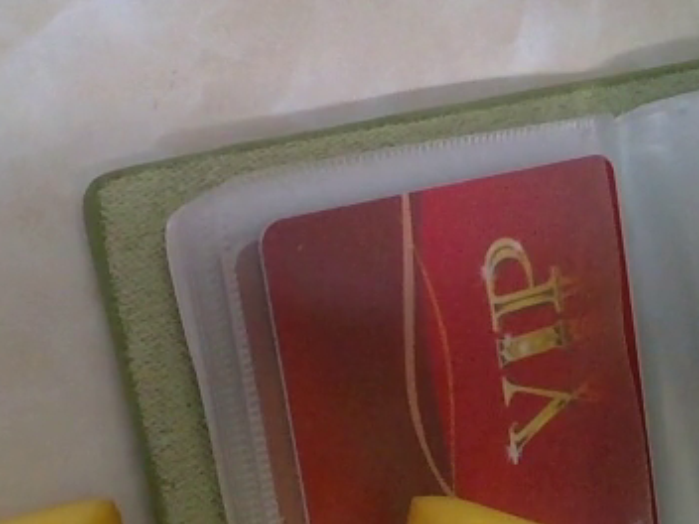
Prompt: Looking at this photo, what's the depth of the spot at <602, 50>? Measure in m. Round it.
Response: 0.13 metres

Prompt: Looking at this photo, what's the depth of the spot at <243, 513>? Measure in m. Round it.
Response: 0.09 metres

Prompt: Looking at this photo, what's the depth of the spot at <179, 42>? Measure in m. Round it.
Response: 0.09 metres

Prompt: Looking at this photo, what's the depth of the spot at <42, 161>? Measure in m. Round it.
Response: 0.08 metres

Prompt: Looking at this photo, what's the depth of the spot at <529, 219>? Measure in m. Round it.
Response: 0.11 metres

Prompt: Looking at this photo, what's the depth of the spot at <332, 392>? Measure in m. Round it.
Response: 0.10 metres

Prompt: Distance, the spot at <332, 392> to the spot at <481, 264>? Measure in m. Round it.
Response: 0.03 metres

